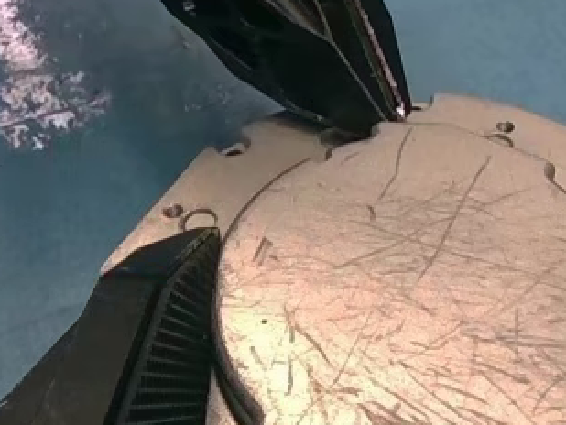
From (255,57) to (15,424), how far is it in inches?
2.81

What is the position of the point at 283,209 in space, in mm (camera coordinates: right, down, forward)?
(0, 0, 106)

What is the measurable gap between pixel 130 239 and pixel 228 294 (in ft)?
0.064

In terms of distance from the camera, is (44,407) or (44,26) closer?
(44,407)

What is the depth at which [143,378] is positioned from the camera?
0.075m

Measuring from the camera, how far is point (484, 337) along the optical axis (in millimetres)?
90

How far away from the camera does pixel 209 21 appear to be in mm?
119

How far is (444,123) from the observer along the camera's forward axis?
11.5 cm

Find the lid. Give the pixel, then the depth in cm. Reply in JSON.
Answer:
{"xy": [416, 299], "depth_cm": 9.4}

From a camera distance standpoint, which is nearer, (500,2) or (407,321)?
(407,321)

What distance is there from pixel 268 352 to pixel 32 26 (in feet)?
0.465

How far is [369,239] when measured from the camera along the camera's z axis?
10.2 centimetres

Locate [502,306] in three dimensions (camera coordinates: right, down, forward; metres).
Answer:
(0.028, 0.012, 0.092)

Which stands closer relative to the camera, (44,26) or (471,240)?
(471,240)

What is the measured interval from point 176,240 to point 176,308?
0.015 metres

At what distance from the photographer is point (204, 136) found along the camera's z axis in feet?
0.567

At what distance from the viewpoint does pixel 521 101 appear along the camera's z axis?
0.590 feet

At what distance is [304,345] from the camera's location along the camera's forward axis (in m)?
0.091
